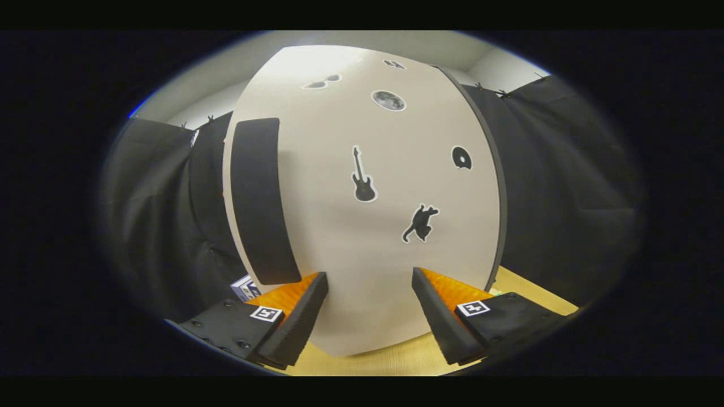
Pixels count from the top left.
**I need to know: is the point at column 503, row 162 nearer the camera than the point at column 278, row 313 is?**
no

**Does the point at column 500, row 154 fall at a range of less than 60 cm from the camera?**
no

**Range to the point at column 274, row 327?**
6.1 cm

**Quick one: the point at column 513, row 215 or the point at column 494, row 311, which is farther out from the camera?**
the point at column 513, row 215

